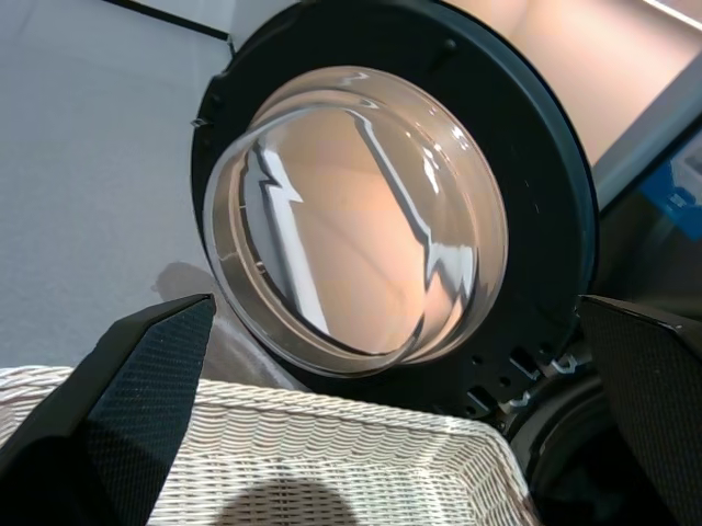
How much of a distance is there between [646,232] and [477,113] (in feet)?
0.537

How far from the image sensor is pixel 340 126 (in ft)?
1.081

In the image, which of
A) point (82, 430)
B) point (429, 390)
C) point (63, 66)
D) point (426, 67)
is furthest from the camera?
point (63, 66)

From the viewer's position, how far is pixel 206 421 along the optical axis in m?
0.264

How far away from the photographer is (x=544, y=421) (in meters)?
0.394

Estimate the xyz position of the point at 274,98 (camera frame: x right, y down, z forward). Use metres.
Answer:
(-0.062, -0.147, 0.369)

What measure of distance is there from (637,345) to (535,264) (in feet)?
0.809

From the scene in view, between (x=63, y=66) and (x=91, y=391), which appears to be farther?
(x=63, y=66)

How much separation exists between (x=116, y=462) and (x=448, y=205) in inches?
11.25

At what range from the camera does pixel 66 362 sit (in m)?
0.583

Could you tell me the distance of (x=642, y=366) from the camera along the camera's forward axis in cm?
8.4

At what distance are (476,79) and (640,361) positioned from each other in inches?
9.81

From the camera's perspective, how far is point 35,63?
3.209ft

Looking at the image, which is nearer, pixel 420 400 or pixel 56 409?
pixel 56 409

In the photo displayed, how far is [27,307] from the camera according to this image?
61.1cm

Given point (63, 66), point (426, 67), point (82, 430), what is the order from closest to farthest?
point (82, 430) → point (426, 67) → point (63, 66)

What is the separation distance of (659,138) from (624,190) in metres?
0.042

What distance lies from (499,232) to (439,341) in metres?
0.104

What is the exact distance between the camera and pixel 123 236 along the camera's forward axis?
0.761m

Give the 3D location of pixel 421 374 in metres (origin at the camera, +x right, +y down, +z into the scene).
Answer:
(0.072, 0.101, 0.404)

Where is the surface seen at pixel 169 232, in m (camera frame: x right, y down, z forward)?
(-0.337, -0.066, 0.814)

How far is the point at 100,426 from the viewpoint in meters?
0.064
